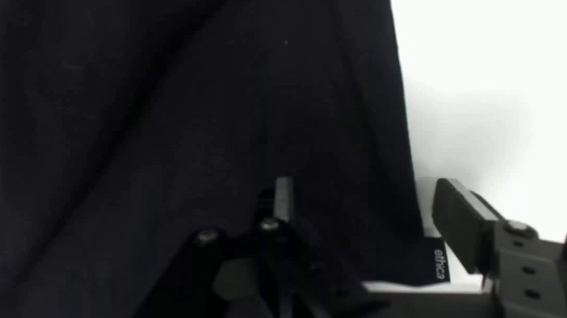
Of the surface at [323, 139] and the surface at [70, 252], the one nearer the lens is the surface at [323, 139].
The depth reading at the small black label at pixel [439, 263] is 6.6 inches.
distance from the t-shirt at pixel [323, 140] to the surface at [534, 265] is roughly 3.5 inches
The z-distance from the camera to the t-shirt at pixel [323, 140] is 6.5 inches.
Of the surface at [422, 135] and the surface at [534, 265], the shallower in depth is the surface at [534, 265].
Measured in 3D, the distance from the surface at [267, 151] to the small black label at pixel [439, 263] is 3.6 inches.
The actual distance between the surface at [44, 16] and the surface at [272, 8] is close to 3.8 inches.
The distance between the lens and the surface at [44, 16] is 6.5 inches.
